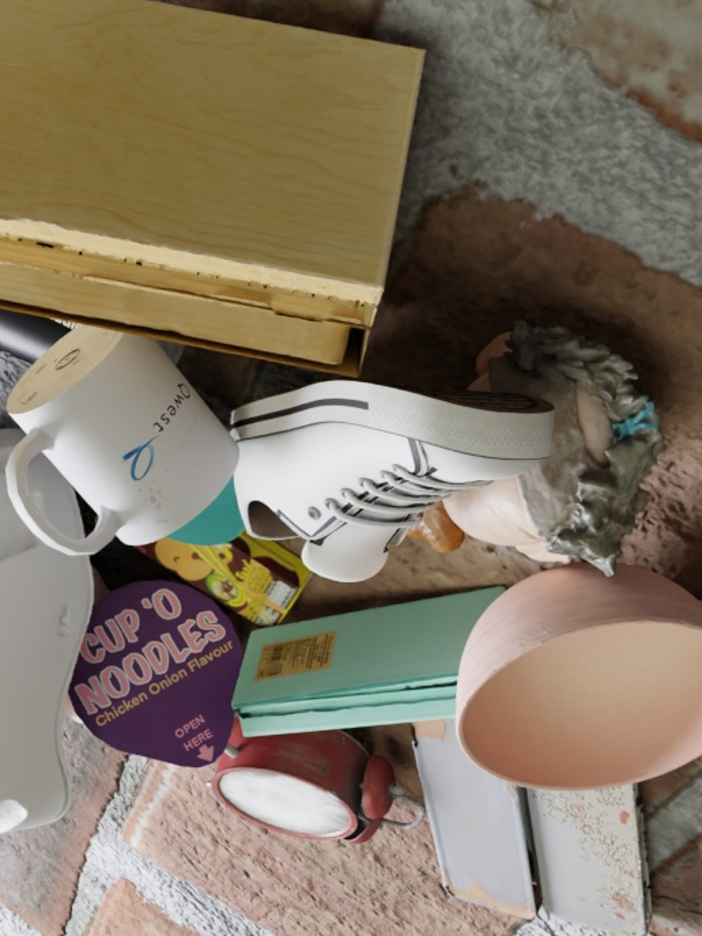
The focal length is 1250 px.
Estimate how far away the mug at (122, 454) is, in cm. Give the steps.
Edge pixels: (9, 454), (239, 454)
True size ≈ 12.1 cm
Apparent size = 239 - 9 = 230 px
Depth = focal length · true size / apparent size = 1250 · 12.1 / 230 = 65.8 cm
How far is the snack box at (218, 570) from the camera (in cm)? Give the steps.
Edge pixels: (105, 550), (297, 601)
True size ≈ 13.6 cm
Apparent size = √((297 - 105)² + (601 - 550)²) = 199 px
Depth = focal length · true size / apparent size = 1250 · 13.6 / 199 = 85.4 cm
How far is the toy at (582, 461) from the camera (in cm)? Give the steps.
Edge pixels: (592, 342), (516, 551)
True size ≈ 11.7 cm
Apparent size = √((592 - 516)² + (551 - 342)²) = 222 px
Depth = focal length · true size / apparent size = 1250 · 11.7 / 222 = 65.9 cm
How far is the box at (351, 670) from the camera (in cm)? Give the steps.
Edge pixels: (243, 732), (503, 588)
True size ≈ 18.9 cm
Apparent size = √((503 - 243)² + (732 - 588)²) = 297 px
Depth = focal length · true size / apparent size = 1250 · 18.9 / 297 = 79.5 cm
